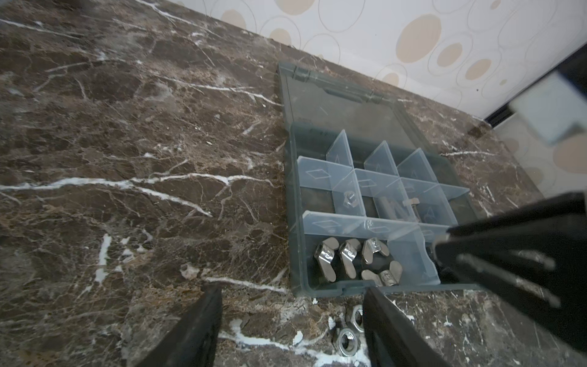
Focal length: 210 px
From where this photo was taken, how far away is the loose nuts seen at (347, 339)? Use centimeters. 21.2 cm.
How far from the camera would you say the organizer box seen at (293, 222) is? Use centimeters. 21.7 cm.
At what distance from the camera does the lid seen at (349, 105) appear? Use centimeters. 44.0 cm.
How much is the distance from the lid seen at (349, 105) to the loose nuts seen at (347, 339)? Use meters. 0.386 m.
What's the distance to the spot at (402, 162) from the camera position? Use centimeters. 36.1 cm.
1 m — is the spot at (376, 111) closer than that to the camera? Yes.
